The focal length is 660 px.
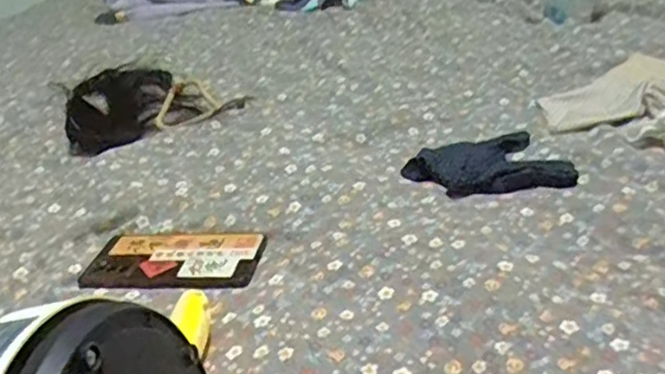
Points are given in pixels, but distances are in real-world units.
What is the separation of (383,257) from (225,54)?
0.646m

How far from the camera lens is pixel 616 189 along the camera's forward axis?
62.7 centimetres

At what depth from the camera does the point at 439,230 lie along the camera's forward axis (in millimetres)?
583

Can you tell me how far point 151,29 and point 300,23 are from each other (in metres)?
0.324

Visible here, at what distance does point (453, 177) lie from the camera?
0.670 metres

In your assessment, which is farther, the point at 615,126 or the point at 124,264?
the point at 615,126

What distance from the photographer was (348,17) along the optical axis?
1181 mm

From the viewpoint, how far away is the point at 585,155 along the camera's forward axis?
67.3 cm

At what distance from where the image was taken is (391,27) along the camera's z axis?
112.6cm

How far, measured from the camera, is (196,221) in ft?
2.177

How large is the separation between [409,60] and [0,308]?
63.0cm

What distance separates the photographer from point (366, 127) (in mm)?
797

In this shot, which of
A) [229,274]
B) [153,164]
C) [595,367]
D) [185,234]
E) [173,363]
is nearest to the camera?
[173,363]

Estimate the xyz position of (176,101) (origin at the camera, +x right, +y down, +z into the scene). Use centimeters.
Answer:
(-22.8, -12.4, 95.8)

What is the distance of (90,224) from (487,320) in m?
0.409

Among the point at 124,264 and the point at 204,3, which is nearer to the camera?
the point at 124,264

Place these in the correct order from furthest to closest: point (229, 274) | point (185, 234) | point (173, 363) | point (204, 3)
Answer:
point (204, 3) → point (185, 234) → point (229, 274) → point (173, 363)

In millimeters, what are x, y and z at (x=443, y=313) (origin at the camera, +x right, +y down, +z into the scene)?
(85, 97, 503)

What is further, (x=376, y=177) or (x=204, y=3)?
(x=204, y=3)

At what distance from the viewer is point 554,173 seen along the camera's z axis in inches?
25.78

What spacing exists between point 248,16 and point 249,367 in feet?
3.063

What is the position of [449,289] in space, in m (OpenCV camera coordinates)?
(0.093, 0.082, 0.522)

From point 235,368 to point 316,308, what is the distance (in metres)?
0.078
